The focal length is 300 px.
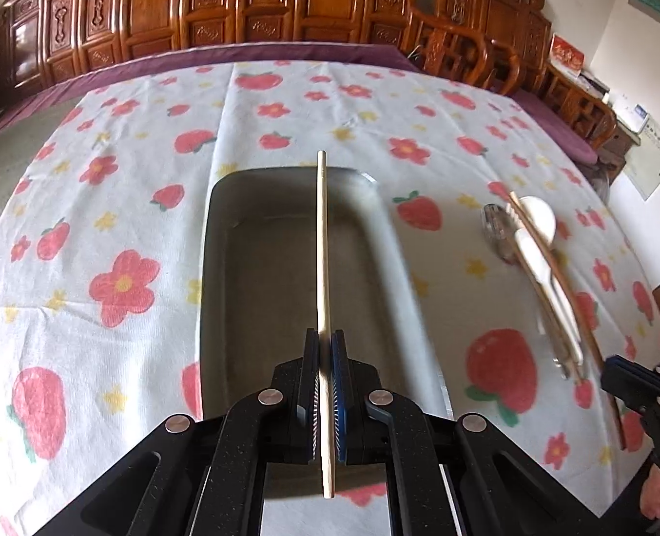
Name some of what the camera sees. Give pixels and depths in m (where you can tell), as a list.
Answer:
- pale wooden chopstick [322, 245]
- empty metal tin [297, 274]: 0.227 m

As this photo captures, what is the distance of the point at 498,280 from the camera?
25.4 cm

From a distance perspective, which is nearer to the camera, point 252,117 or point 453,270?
point 453,270

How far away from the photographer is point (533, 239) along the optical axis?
0.828 ft

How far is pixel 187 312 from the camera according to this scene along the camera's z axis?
0.654ft

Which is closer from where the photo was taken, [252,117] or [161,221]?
[161,221]

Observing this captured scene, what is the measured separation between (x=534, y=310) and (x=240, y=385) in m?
0.27

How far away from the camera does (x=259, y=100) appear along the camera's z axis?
37.3 centimetres

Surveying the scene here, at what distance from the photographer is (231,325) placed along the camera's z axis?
0.20m

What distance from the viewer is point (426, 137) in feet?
1.22

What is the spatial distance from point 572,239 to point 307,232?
36.3 cm

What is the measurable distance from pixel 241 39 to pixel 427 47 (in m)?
0.69

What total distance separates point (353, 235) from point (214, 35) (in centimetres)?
112.6

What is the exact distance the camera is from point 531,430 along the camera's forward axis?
6.96 inches

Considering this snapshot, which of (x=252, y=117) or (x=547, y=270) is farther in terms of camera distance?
(x=252, y=117)

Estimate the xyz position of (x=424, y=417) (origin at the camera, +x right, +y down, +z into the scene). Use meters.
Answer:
(0.026, 0.041, 0.072)

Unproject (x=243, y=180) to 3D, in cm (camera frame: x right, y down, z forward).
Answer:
(-6.4, -6.5, 20.9)

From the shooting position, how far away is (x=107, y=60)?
738 mm
